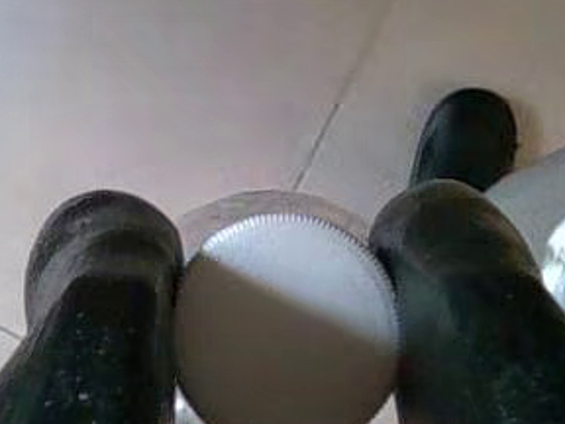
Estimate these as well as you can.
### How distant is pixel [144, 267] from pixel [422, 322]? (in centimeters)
2.8 cm

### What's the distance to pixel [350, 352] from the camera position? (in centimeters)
8.7 cm

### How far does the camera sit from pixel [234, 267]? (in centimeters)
8.7 cm

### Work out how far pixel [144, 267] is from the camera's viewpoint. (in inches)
3.1 in

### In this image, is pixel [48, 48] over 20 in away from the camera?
Yep

